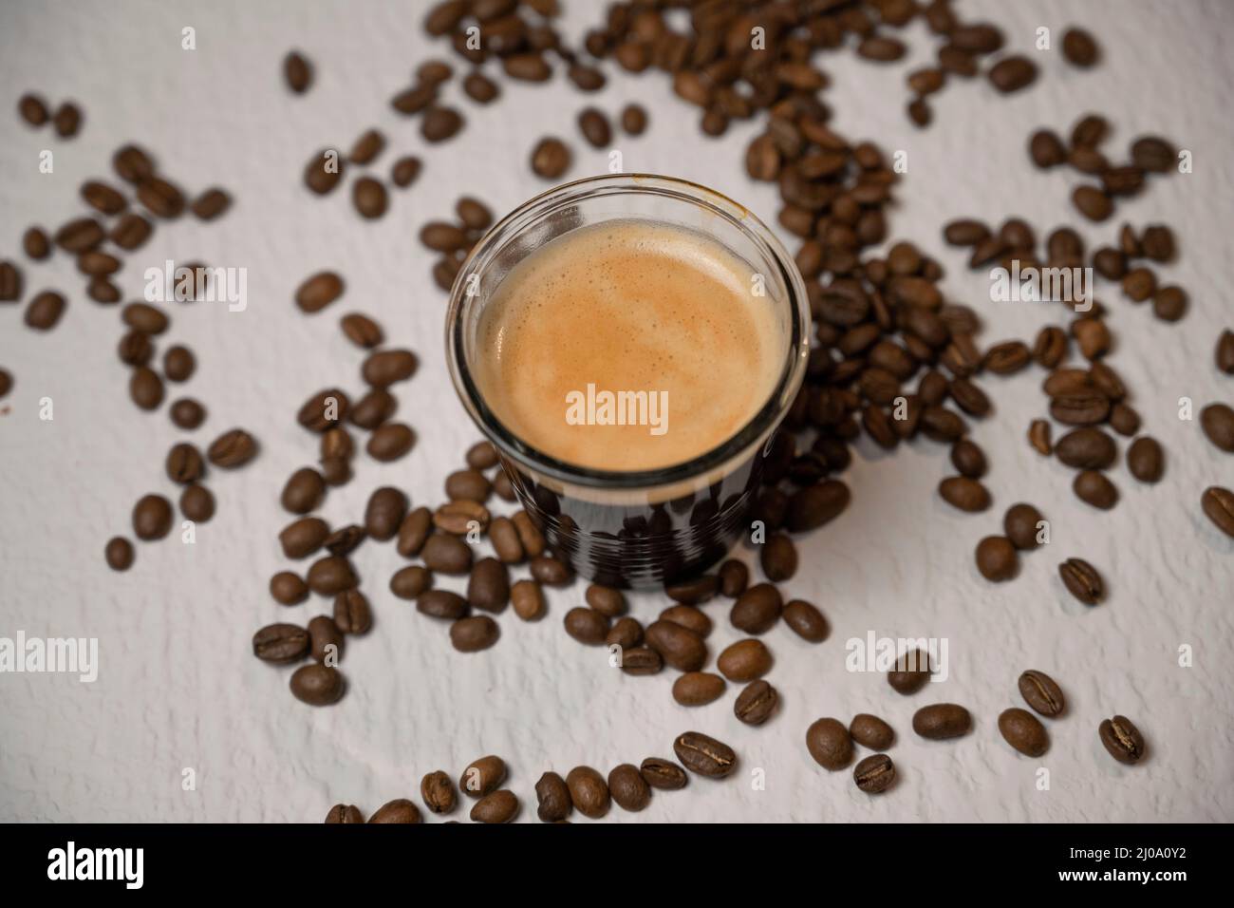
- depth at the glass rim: 11.3 inches
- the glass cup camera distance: 11.6 inches
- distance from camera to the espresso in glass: 12.2 inches
